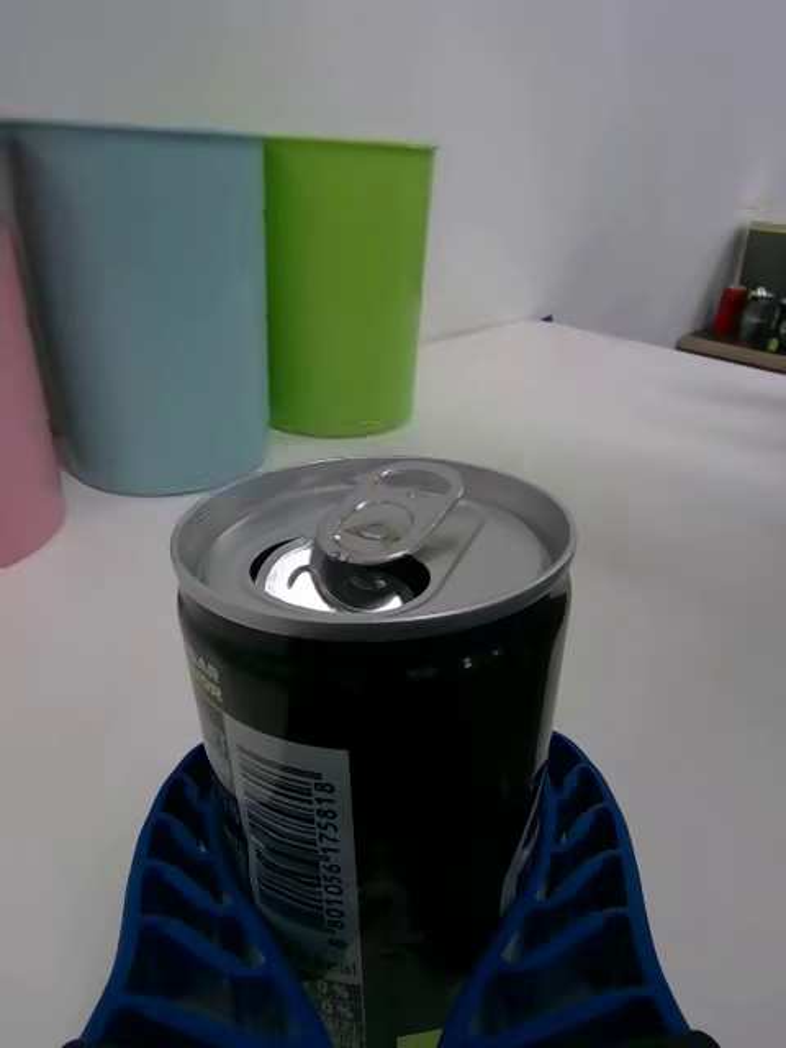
What's the minimum gripper opening that fits around the light blue bin? Report lengths in m. Answer in a sentence.
It's about 0.141 m across.
how far is the light blue bin at pixel <148, 285> from the can at pixel <732, 300> in real life
Report lengths in m. Tell me briefly.
Somewhere around 1.513 m.
how long the light blue bin is? Report lengths in m. Answer in a sentence.
It comes to about 0.217 m.
